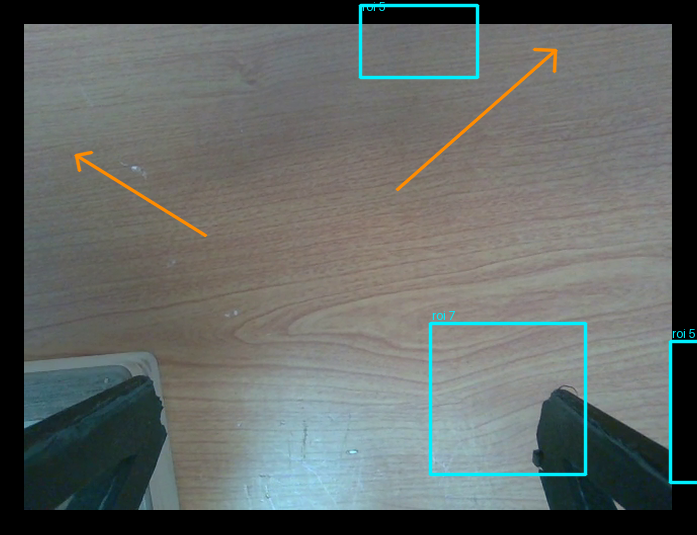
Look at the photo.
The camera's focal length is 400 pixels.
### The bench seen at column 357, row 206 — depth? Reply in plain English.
The bench seen at column 357, row 206 appears at a camera distance of 184 millimetres.

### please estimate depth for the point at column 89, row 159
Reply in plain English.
The estimated depth of the point at column 89, row 159 from the camera is 188 millimetres.

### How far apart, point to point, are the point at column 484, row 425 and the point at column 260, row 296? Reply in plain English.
distance from the point at column 484, row 425 to the point at column 260, row 296 is roughly 124 millimetres

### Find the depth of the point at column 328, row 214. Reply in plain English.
The estimated depth of the point at column 328, row 214 from the camera is 185 millimetres.

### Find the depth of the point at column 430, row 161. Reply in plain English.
The distance from the camera to the point at column 430, row 161 comes out to 181 millimetres.

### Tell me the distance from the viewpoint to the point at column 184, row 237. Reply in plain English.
The point at column 184, row 237 sits 189 millimetres from the camera.

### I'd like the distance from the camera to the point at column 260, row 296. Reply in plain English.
The point at column 260, row 296 lies at roughly 190 millimetres from the camera.

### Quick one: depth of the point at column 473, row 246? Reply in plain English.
The point at column 473, row 246 has a depth from the camera of 183 millimetres.

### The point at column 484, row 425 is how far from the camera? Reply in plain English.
From the lens, the point at column 484, row 425 is about 189 millimetres away.

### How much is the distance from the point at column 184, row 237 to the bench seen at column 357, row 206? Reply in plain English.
Measured in 3D, the distance from the point at column 184, row 237 to the bench seen at column 357, row 206 is 84 millimetres.

